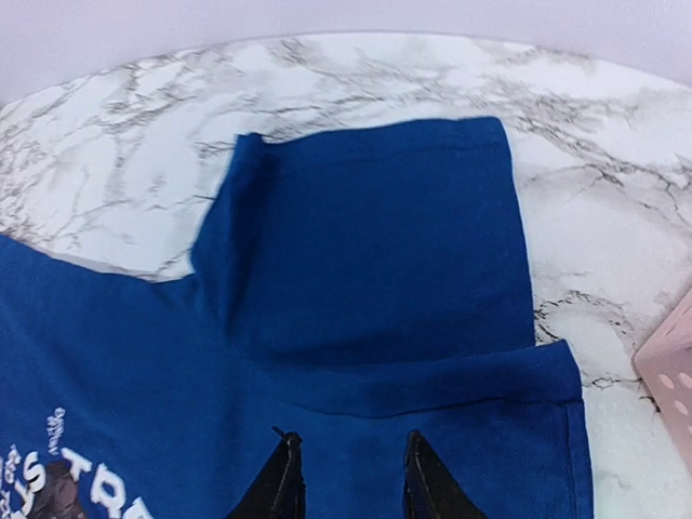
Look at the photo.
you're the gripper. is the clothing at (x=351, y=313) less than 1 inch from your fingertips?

Nope

